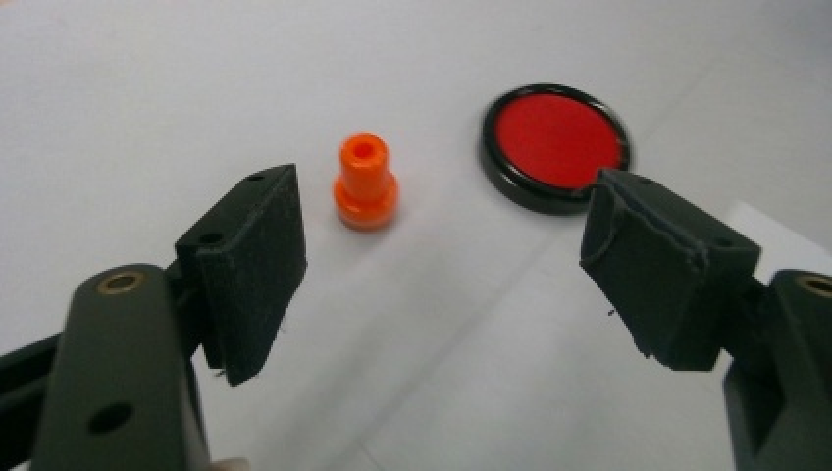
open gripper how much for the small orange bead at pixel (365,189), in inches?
~0.9 in
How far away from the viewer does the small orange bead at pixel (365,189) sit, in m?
~0.158 m
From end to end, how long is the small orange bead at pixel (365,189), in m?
~0.037 m
